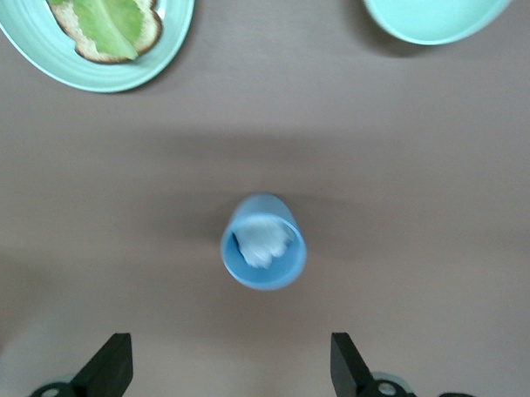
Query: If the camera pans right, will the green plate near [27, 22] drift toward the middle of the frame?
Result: no
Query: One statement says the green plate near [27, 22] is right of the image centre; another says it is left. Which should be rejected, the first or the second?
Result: the first
